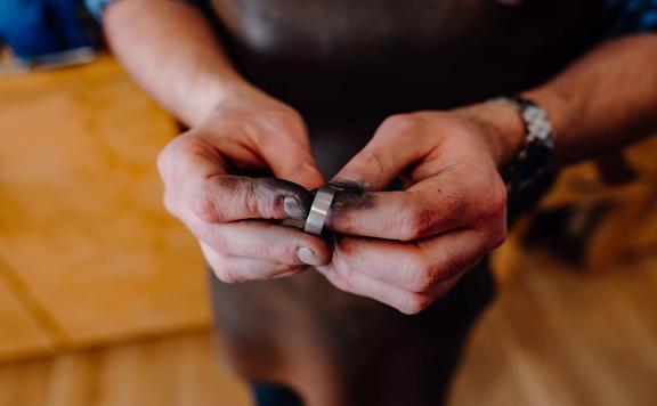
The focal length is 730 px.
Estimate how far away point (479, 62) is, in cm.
38.7
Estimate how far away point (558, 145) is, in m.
0.385
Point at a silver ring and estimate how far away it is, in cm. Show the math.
Location: (319, 210)
Edges: (310, 233), (329, 185)
Span in pixels = √((329 - 310)² + (233 - 185)²) = 52 px
Physical span ≈ 2.0 cm
Depth = focal length · physical span / span in pixels = 730 · 2.0 / 52 = 28.1 cm
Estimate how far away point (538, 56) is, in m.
0.398
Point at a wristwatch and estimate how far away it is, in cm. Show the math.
Location: (532, 145)
Edges: (525, 188), (533, 102)
Span in pixels = √((533 - 525)² + (188 - 102)²) = 86 px
Physical span ≈ 4.5 cm
Depth = focal length · physical span / span in pixels = 730 · 4.5 / 86 = 38.2 cm
